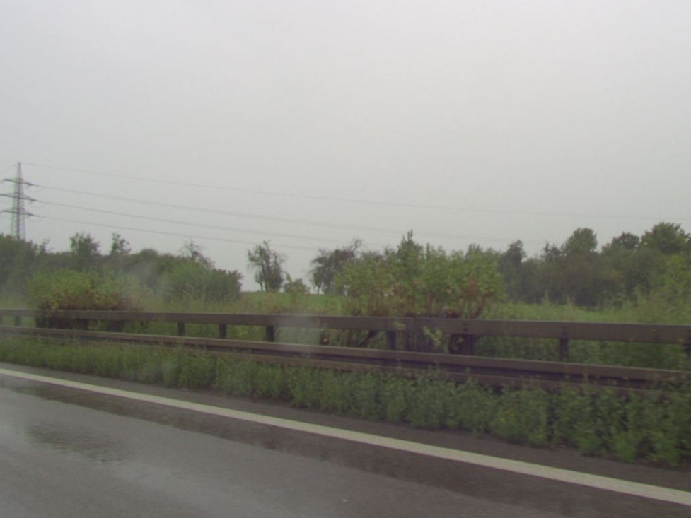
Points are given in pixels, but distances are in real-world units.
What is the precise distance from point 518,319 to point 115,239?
77.2 m

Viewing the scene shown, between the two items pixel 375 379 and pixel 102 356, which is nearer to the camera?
pixel 375 379

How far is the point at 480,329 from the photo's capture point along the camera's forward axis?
26.3 ft

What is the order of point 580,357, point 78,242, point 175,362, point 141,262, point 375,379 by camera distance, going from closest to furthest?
point 580,357, point 375,379, point 175,362, point 141,262, point 78,242

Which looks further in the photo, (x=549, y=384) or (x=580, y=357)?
(x=580, y=357)

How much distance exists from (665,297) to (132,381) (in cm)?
918

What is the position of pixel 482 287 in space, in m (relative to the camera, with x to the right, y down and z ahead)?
(1.69, 0.34, 8.55)

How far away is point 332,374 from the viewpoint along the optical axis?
9430 millimetres

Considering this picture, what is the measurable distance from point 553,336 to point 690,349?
1.38 meters

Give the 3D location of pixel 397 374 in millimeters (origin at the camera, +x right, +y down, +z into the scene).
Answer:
(651, 1382, 8646)

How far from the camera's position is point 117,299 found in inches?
614

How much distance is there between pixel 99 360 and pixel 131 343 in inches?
30.8

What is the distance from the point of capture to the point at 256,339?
12.8 metres

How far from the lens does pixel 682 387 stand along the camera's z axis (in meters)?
5.86

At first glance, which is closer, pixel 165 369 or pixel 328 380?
pixel 328 380

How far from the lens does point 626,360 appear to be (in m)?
6.94

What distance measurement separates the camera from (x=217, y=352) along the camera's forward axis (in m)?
11.7

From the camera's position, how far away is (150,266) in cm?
6810

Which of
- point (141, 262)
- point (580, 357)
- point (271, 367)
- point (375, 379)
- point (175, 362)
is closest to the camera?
point (580, 357)

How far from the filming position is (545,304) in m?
8.51

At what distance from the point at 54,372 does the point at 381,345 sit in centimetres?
825

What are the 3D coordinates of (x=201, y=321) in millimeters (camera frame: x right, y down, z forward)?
(-2411, 1053, 12392)

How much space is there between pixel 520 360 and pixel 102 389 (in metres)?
7.25
